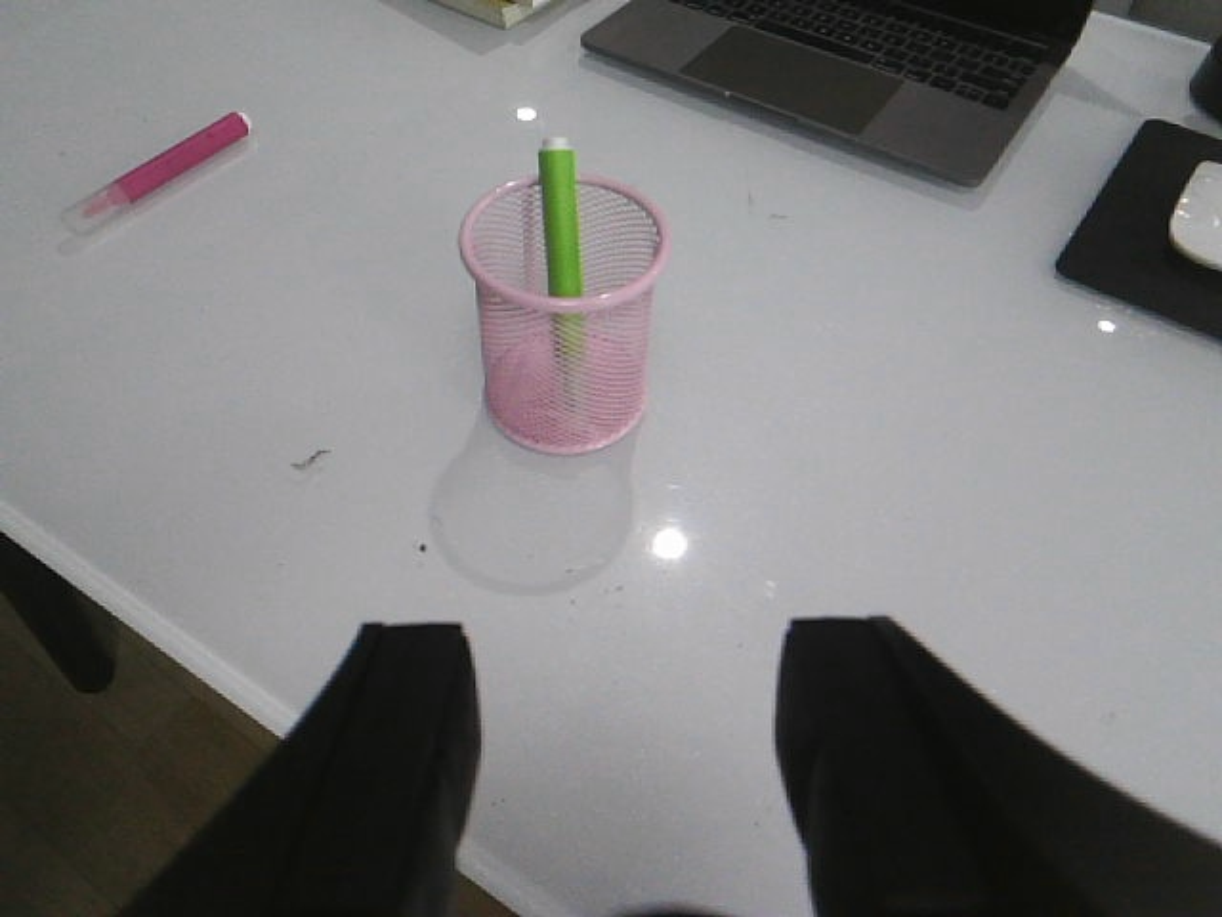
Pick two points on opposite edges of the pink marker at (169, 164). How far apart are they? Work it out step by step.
True span ≈ 12.4 cm
Edge pixels: (70, 226), (245, 117)
Apparent span = √((245 − 70)² + (226 − 117)²) = 206 px
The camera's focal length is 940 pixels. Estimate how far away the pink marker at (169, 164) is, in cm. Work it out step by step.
Distance = focal length × true span ÷ apparent span = 940 × 12.4 ÷ 206 = 56.6 cm
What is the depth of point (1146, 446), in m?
0.46
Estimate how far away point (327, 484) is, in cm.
43.4
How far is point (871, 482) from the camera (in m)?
0.44
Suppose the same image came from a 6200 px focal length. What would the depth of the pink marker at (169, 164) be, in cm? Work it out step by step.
Distance = focal length × true span ÷ apparent span = 6200 × 12.4 ÷ 206 = 373.2 cm
